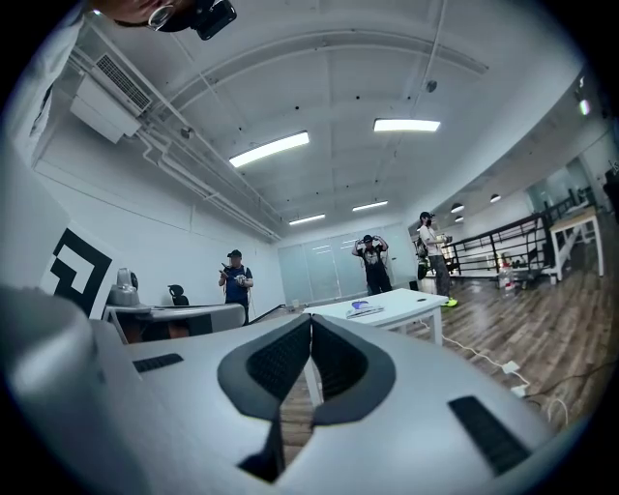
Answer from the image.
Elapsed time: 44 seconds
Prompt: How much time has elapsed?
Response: 44 seconds

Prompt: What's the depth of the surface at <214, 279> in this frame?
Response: 261 cm

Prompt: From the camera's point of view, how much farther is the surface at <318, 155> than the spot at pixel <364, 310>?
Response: 240 cm

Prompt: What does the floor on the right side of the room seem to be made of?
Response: Wood or wood-look planks

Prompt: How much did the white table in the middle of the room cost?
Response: The photo can't tell us what the table cost.

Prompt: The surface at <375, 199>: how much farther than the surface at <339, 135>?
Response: 276 cm

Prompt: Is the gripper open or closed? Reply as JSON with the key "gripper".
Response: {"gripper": "closed"}

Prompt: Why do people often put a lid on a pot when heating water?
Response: A lid keeps the heat in, so the water boils sooner.

